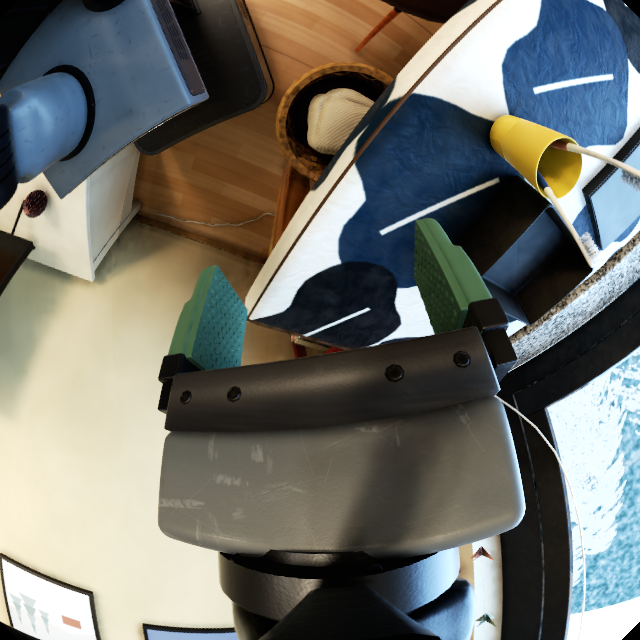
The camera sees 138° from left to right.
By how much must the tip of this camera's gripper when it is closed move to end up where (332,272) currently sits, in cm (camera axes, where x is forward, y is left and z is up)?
(27.0, -1.9, 4.7)

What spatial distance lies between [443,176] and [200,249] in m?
1.128

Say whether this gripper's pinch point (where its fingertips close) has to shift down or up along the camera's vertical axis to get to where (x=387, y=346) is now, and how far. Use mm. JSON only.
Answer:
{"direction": "down", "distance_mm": 32}

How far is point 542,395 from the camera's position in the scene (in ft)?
1.975

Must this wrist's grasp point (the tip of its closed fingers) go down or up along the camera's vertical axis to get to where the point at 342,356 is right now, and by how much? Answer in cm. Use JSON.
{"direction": "down", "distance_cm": 3.5}

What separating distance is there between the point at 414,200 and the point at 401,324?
0.902 ft

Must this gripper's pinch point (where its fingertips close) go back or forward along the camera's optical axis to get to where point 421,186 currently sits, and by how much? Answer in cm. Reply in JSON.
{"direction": "forward", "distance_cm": 15.4}

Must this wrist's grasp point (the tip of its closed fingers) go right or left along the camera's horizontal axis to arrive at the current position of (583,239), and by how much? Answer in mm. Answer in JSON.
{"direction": "right", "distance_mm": 229}

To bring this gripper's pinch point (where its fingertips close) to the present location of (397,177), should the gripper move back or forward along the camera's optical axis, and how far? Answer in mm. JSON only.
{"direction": "forward", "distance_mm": 146}

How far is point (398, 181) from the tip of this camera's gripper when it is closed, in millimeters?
227

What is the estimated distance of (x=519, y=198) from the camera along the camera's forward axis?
9.63 inches

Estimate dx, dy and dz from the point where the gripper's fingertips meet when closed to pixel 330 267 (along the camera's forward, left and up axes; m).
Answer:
(0.262, -0.016, 0.053)

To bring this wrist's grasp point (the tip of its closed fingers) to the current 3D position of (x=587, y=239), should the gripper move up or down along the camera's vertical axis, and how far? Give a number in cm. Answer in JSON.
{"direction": "up", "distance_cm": 4.5}

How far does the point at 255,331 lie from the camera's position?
1.061m

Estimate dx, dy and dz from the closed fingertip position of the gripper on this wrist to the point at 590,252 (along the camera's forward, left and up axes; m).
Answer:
(0.010, -0.237, 0.034)

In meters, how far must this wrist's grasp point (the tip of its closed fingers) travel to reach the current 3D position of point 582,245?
0.232

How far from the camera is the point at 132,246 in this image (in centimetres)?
92.2

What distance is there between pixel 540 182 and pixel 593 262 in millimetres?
101

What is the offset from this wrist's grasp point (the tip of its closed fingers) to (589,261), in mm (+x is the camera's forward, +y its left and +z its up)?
(8, -227, 24)

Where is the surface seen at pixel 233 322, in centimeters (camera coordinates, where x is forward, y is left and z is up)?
(13.0, 4.4, -0.1)
